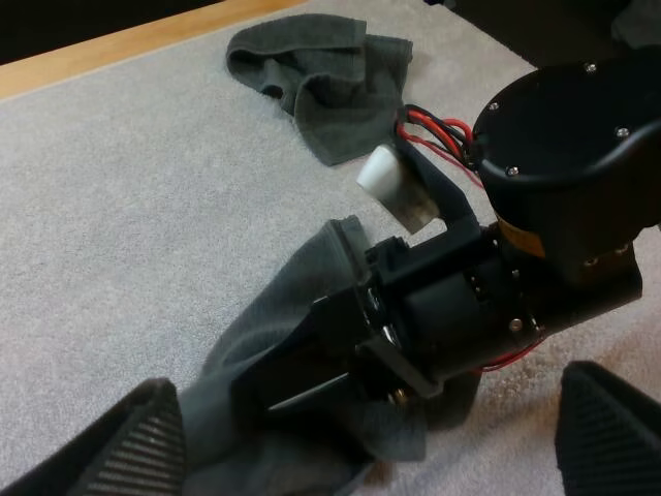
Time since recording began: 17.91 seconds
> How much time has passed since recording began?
17.91 seconds have passed since recording began.
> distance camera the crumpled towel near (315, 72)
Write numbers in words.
Five hundred ninety-six millimetres
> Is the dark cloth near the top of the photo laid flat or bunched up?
It is bunched up, with loose folds.
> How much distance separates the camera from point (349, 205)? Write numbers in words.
Five hundred thirty-seven millimetres
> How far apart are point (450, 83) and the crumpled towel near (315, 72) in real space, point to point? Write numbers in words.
One hundred sixty-seven millimetres
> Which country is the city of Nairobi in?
Kenya
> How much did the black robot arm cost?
The photo can't show that.
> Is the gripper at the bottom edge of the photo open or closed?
It is open.
